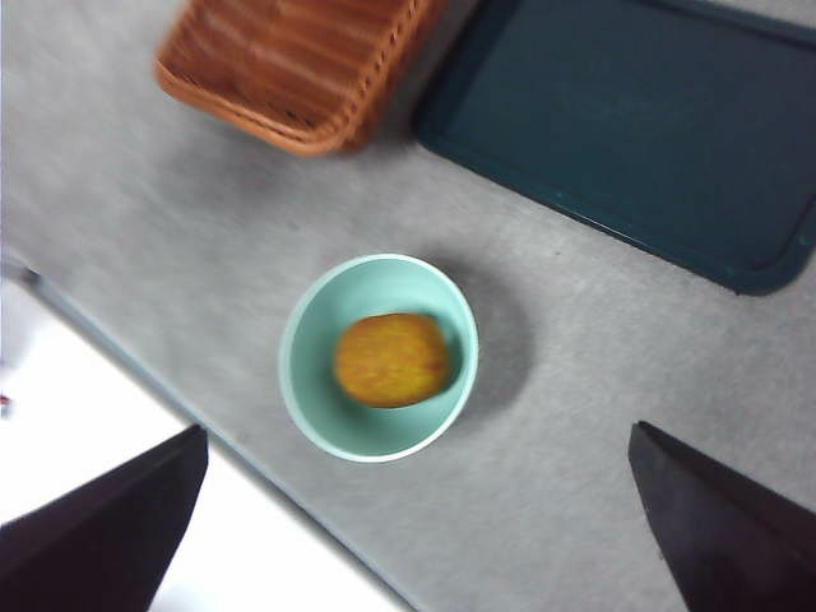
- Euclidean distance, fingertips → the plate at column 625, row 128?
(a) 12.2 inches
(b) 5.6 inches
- a
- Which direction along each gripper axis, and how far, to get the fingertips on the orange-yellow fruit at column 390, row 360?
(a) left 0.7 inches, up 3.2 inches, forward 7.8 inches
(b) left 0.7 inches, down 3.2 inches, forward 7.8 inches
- b
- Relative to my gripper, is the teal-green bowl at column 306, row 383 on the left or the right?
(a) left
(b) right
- a
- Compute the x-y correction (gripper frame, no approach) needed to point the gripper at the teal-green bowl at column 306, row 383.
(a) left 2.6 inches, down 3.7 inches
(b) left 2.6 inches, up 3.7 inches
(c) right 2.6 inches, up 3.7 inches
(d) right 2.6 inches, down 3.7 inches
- a
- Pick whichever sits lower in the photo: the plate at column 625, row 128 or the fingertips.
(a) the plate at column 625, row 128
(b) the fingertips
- b
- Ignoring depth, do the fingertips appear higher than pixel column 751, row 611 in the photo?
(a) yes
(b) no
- a
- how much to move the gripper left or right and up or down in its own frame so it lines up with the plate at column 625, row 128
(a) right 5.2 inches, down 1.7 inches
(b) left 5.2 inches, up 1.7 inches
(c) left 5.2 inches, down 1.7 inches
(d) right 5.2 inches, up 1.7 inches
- d
